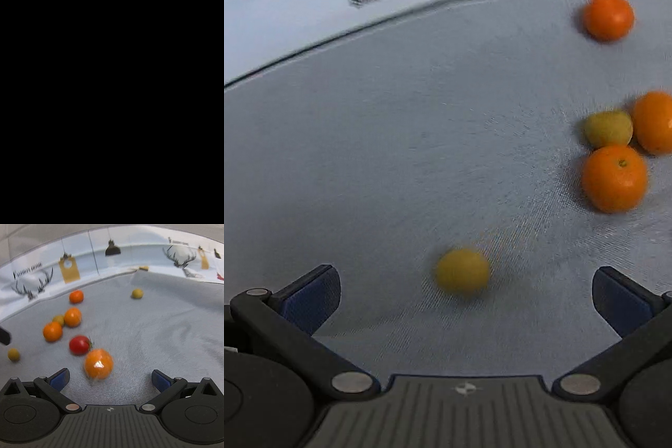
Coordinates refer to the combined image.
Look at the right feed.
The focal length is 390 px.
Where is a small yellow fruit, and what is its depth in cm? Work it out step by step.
Position in the image: (463, 271)
Edges: (433, 268), (490, 276)
Span in the image = sqrt((490 - 433)**2 + (276 - 268)**2) = 58 px
Physical span ~ 2.9 cm
Depth = focal length * physical span / span in the image = 390 * 2.9 / 58 = 19.5 cm
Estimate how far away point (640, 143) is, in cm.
22.8
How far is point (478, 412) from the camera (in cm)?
5.4
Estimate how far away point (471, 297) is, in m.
0.20
